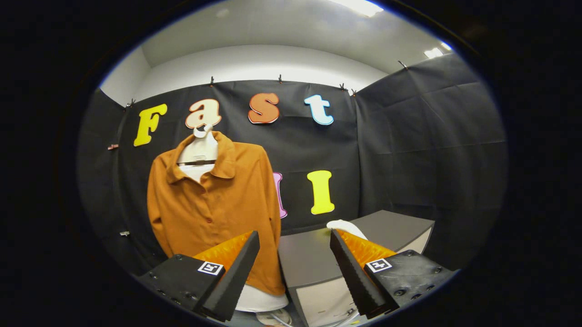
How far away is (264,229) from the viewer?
0.373 metres

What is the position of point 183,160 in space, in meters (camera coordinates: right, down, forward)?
(-0.338, -0.034, 0.364)

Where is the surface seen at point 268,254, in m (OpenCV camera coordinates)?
(-0.072, 0.274, 0.354)

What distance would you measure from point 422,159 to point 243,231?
3.437 feet

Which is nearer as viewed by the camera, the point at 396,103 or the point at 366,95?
the point at 396,103

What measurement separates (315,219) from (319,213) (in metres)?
0.052

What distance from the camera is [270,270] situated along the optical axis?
1.112 ft

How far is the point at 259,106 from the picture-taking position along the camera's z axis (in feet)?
2.789

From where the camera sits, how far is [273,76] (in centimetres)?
100.5

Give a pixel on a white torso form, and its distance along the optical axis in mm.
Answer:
(198, 150), 383 mm

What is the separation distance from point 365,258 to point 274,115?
94.3 centimetres

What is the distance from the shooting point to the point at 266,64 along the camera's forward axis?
1035 mm

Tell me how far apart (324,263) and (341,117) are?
106.6 centimetres

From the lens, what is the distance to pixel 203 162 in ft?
1.238

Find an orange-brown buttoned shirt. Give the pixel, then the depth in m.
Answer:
(213,204), 0.357 m

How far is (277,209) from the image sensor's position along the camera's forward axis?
427 mm

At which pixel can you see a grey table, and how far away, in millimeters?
(309, 254), 363 millimeters

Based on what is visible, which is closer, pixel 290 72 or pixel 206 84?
pixel 206 84

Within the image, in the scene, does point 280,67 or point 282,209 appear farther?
point 280,67

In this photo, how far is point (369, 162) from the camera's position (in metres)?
1.014
